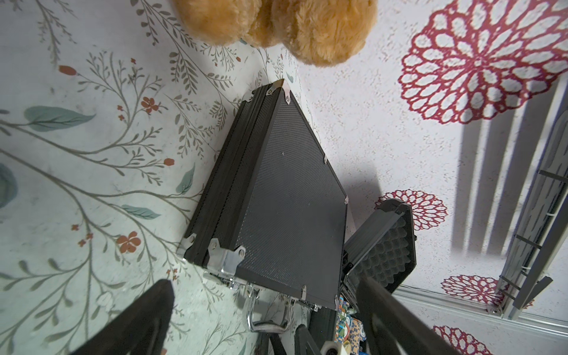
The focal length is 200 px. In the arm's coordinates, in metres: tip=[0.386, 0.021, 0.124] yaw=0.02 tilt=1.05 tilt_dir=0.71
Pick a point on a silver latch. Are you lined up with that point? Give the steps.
Silver latch: pixel (225, 259)
Spot straight below the gripper: (158, 252)
Offset right in the image ~ 0.018 m
Offset up in the image ~ 0.001 m
Image right, in the arm's axes = (cos(yaw), sin(yaw)) = (cos(0.02), sin(0.02)) = (1.000, 0.020)
Image up, in the arm's axes = (-sin(yaw), cos(yaw)) = (-0.020, 1.000)
Move = offset right * image right + offset up * image up = 0.018 * (1.000, 0.020) + 0.001 * (-0.020, 1.000) = (0.018, 0.001) m
New position = tip + move = (0.386, 0.021) + (0.018, 0.001) = (0.404, 0.022) m
Length of the move = sqrt(0.018**2 + 0.001**2) = 0.018 m
Lined up (within 0.02 m)? 0.018 < 0.02, so yes
